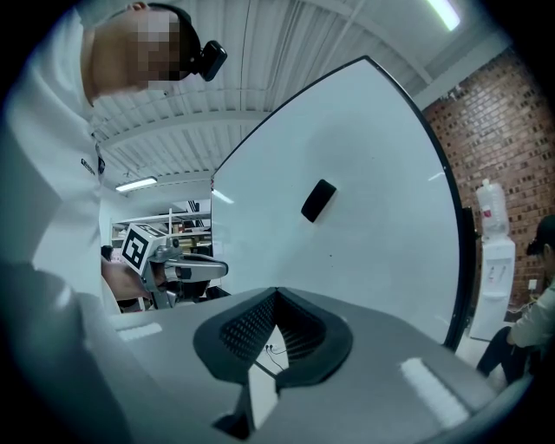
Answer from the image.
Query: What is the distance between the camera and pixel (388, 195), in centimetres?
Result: The estimated depth of pixel (388, 195) from the camera is 23.9 centimetres.
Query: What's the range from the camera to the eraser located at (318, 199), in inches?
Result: The eraser located at (318, 199) lies at roughly 13.8 inches from the camera.
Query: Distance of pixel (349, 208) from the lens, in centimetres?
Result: Relative to the camera, pixel (349, 208) sits at a depth of 29.9 centimetres.
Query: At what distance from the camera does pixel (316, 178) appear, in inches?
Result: Pixel (316, 178) appears at a camera distance of 14.2 inches.
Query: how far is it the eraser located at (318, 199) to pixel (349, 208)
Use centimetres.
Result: Straight-line distance, the eraser located at (318, 199) to pixel (349, 208): 8.6 centimetres.
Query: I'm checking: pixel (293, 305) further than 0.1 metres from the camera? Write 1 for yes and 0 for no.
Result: 0
